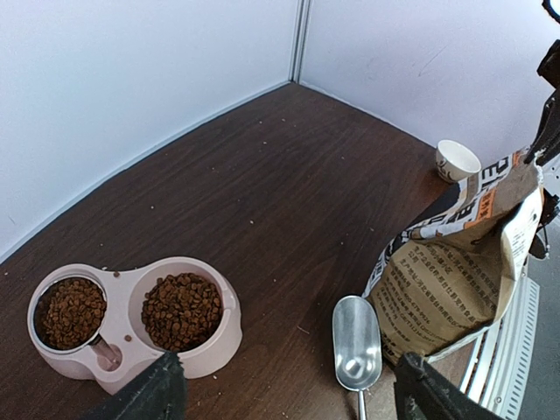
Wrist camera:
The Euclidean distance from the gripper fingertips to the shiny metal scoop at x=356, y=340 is 25.4 cm.
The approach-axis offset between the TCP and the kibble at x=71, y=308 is 15.0 cm.
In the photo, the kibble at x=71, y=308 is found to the left of the gripper.
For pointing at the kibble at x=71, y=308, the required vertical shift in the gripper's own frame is down.
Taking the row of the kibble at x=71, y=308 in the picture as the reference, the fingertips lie below it.
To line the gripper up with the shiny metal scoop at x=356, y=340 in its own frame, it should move 7.7 cm right and 17.4 cm down.
